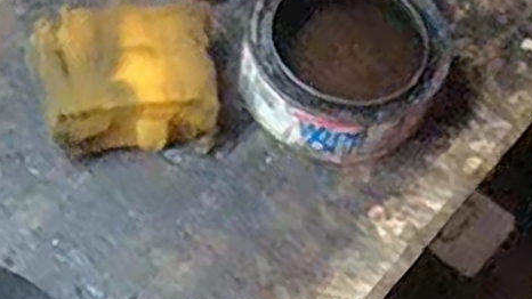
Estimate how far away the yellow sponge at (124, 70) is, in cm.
45.7
